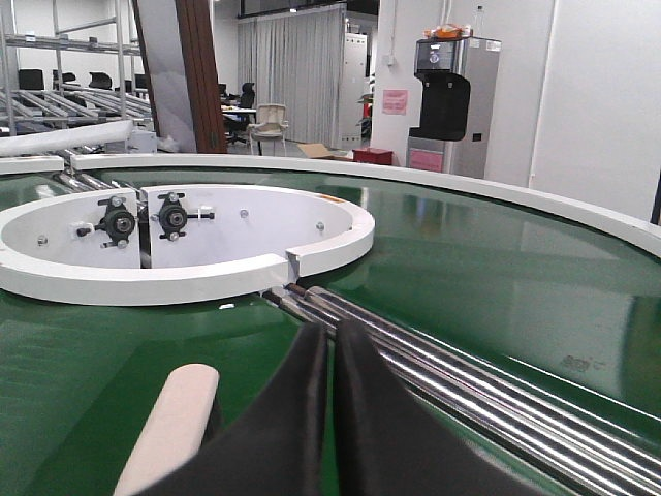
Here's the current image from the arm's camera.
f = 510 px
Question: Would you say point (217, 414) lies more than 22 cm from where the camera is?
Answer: Yes

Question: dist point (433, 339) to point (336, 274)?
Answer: 22.7 cm

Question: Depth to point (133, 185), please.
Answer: 135.3 cm

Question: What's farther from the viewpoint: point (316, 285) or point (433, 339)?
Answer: Point (316, 285)

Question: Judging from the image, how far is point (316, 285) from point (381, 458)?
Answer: 63.3 cm

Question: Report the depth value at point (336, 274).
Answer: 76.2 cm

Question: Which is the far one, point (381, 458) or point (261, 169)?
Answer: Point (261, 169)

